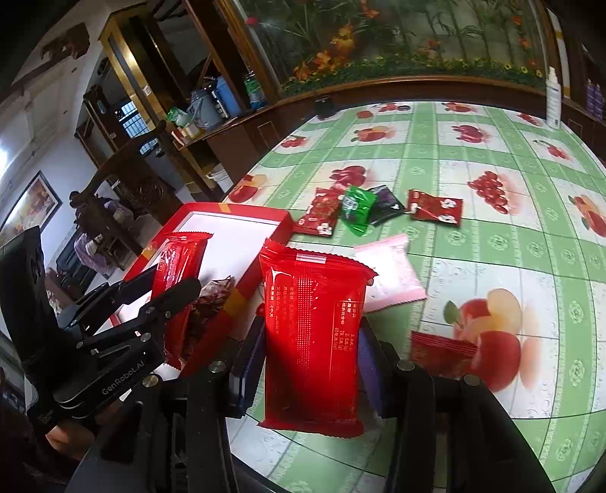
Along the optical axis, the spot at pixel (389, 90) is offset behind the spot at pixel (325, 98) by 37 cm.
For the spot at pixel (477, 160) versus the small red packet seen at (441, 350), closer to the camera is the small red packet seen at (441, 350).
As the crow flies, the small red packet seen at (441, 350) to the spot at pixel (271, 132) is 158 cm.
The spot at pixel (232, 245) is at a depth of 31 cm.
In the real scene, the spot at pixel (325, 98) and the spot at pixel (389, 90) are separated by 68 cm, point to point.
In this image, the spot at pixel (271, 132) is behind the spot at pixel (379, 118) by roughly 91 cm.
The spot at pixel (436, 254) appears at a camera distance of 20 cm.
